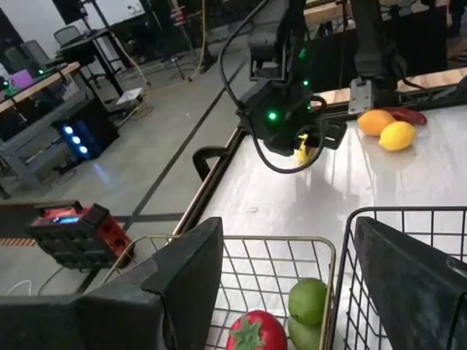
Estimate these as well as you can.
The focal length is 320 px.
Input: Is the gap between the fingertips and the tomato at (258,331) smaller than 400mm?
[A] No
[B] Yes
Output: B
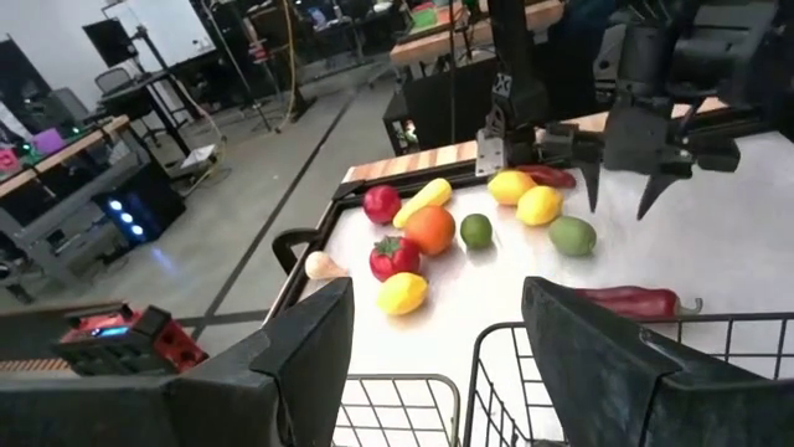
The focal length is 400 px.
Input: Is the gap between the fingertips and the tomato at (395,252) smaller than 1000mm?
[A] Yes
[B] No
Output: A
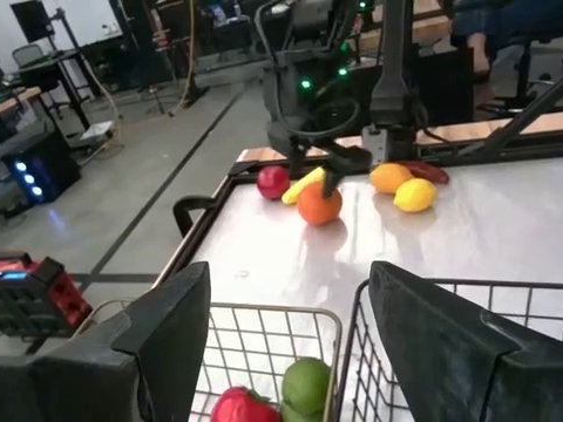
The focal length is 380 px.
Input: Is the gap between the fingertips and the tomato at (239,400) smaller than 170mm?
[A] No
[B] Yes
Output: A
